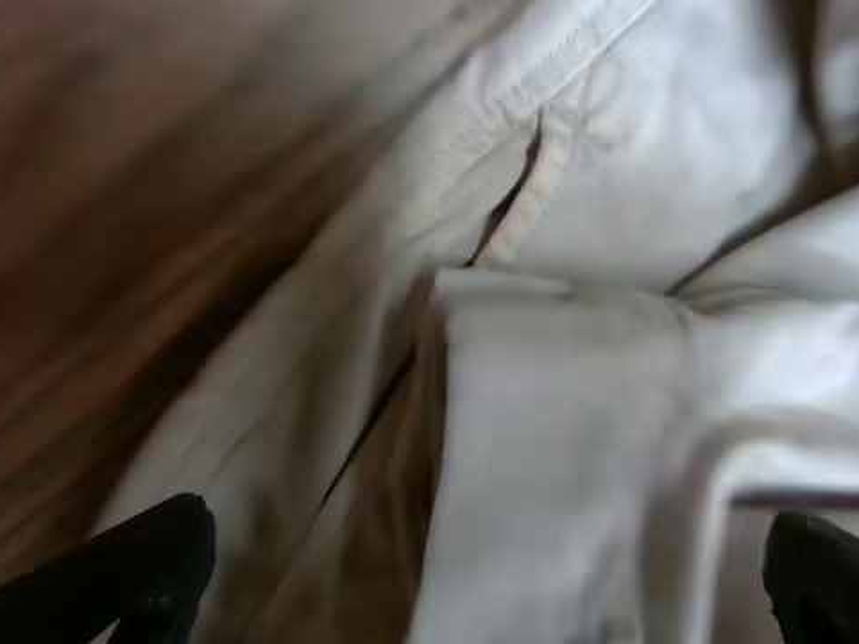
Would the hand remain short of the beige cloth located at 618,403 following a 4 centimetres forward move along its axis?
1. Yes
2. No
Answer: 1
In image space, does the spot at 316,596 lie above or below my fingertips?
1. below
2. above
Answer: 1
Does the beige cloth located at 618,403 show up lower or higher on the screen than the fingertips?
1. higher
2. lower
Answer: 1
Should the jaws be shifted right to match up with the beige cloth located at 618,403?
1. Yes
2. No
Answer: 1
